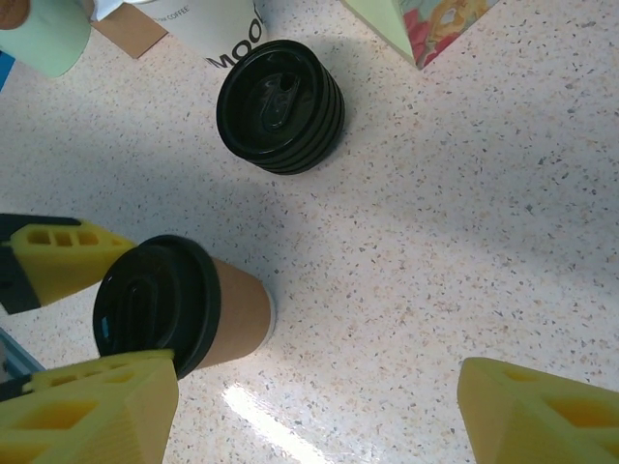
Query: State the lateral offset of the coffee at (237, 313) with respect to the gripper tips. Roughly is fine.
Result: 5 cm to the left, roughly.
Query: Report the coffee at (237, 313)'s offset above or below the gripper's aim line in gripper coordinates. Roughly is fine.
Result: Move the gripper 7 cm down.
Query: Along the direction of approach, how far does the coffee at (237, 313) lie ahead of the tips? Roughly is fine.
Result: 12 cm more.
